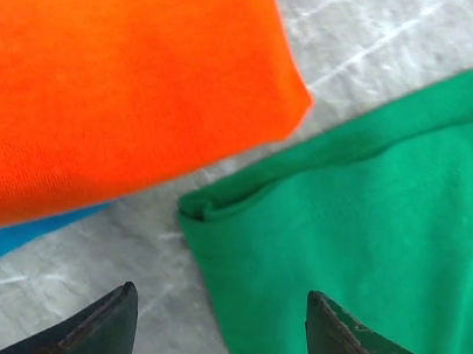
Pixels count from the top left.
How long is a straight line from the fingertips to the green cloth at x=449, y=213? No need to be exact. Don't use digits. twelve centimetres
